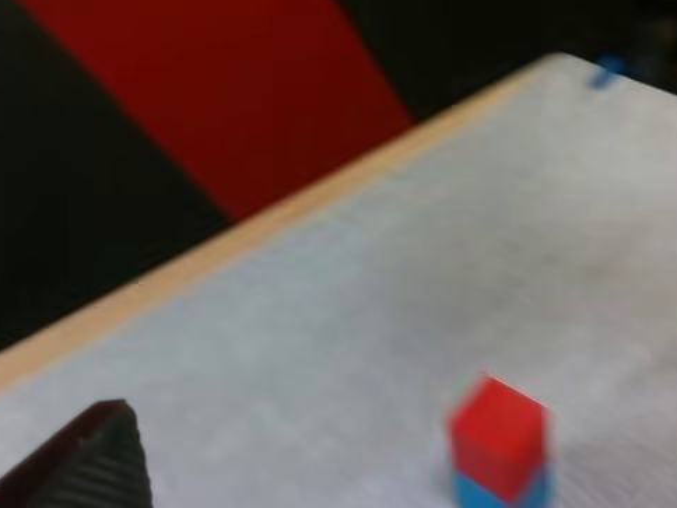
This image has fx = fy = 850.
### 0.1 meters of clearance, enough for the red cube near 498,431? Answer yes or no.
yes

